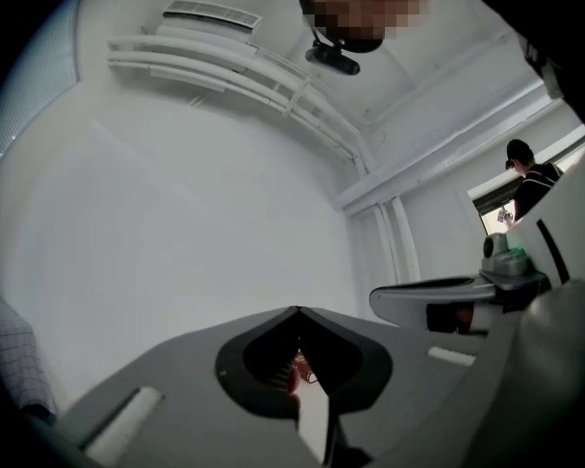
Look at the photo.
How much further away from here is pixel (393, 131) than pixel (214, 229), in metres? Answer: 0.56 m.
In this image, which is closer: pixel (405, 210) or pixel (372, 245)? Answer: Pixel (405, 210).
What's the straight distance from pixel (416, 261) over to pixel (393, 131), in metres? Answer: 1.58 m.
Need the closer of pixel (416, 261) and pixel (414, 131) to the camera. Answer: Pixel (416, 261).
what is distance of pixel (302, 210) to the camera
In metres, please. Answer: 1.26 m.
